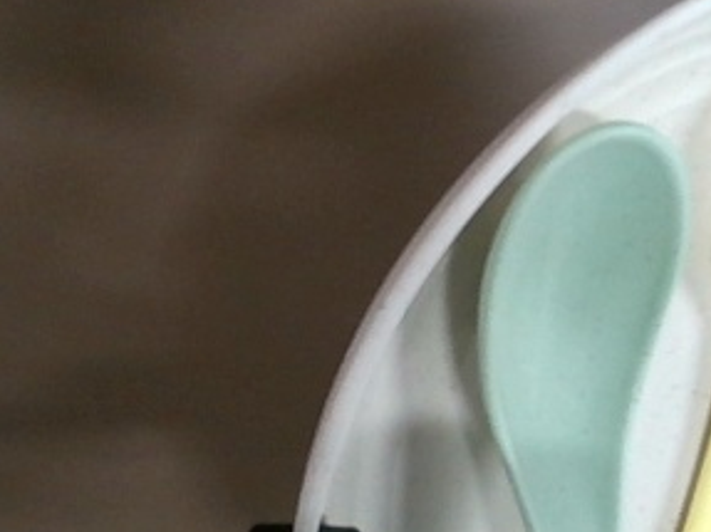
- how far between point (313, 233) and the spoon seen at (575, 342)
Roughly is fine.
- The actual distance between point (313, 233) and the spoon seen at (575, 342) is close to 0.09 m.
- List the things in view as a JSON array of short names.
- ["pale green spoon", "white round dish", "yellow object at the right edge", "brown surface", "black gripper tips at the bottom edge"]
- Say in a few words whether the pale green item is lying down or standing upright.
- lying down
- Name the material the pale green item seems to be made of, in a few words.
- plastic
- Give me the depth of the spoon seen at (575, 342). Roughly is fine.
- Relative to the camera, the spoon seen at (575, 342) sits at a depth of 0.17 m.
